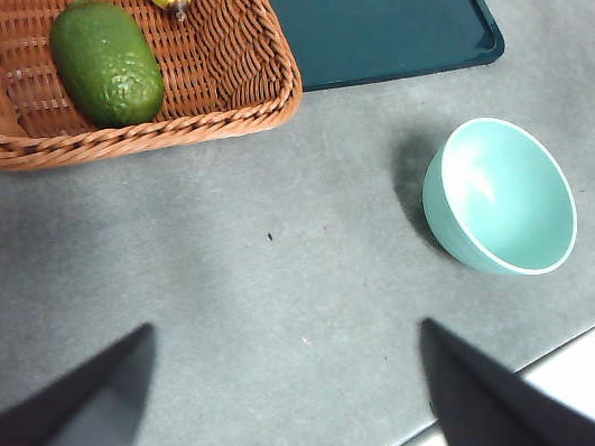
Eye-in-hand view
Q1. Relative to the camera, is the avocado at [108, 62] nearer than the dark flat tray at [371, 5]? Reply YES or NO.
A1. YES.

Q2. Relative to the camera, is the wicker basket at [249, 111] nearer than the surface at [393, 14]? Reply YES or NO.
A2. YES.

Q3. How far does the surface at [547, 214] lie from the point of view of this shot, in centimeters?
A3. Estimated at 40.3 cm.

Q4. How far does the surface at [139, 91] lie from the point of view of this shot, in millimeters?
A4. Maybe 278 mm.

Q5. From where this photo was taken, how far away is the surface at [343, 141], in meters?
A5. I'd say 0.397 m.

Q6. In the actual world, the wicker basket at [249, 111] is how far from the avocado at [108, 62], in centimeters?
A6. Best guess: 8.1 cm.

